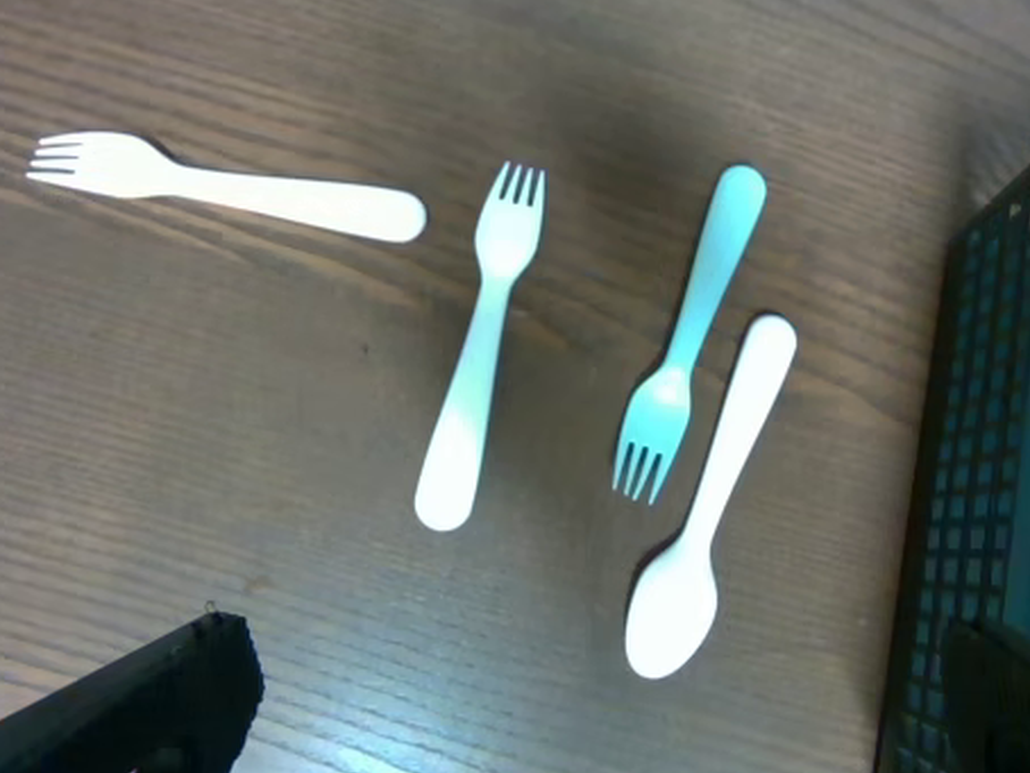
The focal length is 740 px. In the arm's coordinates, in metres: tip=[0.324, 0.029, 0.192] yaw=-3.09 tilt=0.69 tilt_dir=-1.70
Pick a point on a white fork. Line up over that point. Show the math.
White fork: pixel (110, 164)
Going straight down, the gripper lands at: (512, 590)
Offset right in the image ≈ -0.170 m
Offset up in the image ≈ 0.168 m
Image right, in the arm's axes = (cos(yaw), sin(yaw)) = (cos(-3.09), sin(-3.09)) = (-0.999, -0.052)
Image up, in the arm's axes = (-sin(yaw), cos(yaw)) = (0.052, -0.999)
Move = offset right · image right + offset up · image up = -0.170 · (-0.999, -0.052) + 0.168 · (0.052, -0.999) = (0.179, -0.159) m
Goal = tip + move = (0.324, 0.029) + (0.179, -0.159) = (0.503, -0.130) m
Distance to move = √(0.179² + (-0.159)²) = 0.239 m
Lined up before moving (within 0.02 m)? 0.239 ≥ 0.02, so no
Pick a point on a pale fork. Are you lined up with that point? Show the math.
Pale fork: pixel (507, 234)
Going straight down, the gripper lands at: (512, 590)
Offset right in the image ≈ -0.007 m
Offset up in the image ≈ 0.147 m
Image right, in the arm's axes = (cos(yaw), sin(yaw)) = (cos(-3.09), sin(-3.09)) = (-0.999, -0.052)
Image up, in the arm's axes = (-sin(yaw), cos(yaw)) = (0.052, -0.999)
Move = offset right · image right + offset up · image up = -0.007 · (-0.999, -0.052) + 0.147 · (0.052, -0.999) = (0.015, -0.146) m
Goal = tip + move = (0.324, 0.029) + (0.015, -0.146) = (0.339, -0.117) m
Distance to move = √(0.015² + (-0.146)²) = 0.147 m
Lined up (within 0.02 m)? 0.147 ≥ 0.02, so no
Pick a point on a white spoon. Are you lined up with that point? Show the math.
White spoon: pixel (672, 599)
Going straight down, the gripper lands at: (512, 590)
Offset right in the image ≈ 0.063 m
Offset up in the image ≈ -0.003 m
Image right, in the arm's axes = (cos(yaw), sin(yaw)) = (cos(-3.09), sin(-3.09)) = (-0.999, -0.052)
Image up, in the arm's axes = (-sin(yaw), cos(yaw)) = (0.052, -0.999)
Move = offset right · image right + offset up · image up = 0.063 · (-0.999, -0.052) + (-0.003) · (0.052, -0.999) = (-0.063, 0.000) m
Goal = tip + move = (0.324, 0.029) + (-0.063, 0.000) = (0.261, 0.029) m
Distance to move = √((-0.063)² + 0.000²) = 0.063 m
Lined up (within 0.02 m)? 0.063 ≥ 0.02, so no
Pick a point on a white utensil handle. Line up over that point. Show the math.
White utensil handle: pixel (770, 347)
Going straight down, the gripper lands at: (512, 590)
Offset right in the image ≈ 0.107 m
Offset up in the image ≈ 0.103 m
Image right, in the arm's axes = (cos(yaw), sin(yaw)) = (cos(-3.09), sin(-3.09)) = (-0.999, -0.052)
Image up, in the arm's axes = (-sin(yaw), cos(yaw)) = (0.052, -0.999)
Move = offset right · image right + offset up · image up = 0.107 · (-0.999, -0.052) + 0.103 · (0.052, -0.999) = (-0.102, -0.108) m
Goal = tip + move = (0.324, 0.029) + (-0.102, -0.108) = (0.222, -0.079) m
Distance to move = √((-0.102)² + (-0.108)²) = 0.149 m
Lined up before moving (within 0.02 m)? 0.149 ≥ 0.02, so no
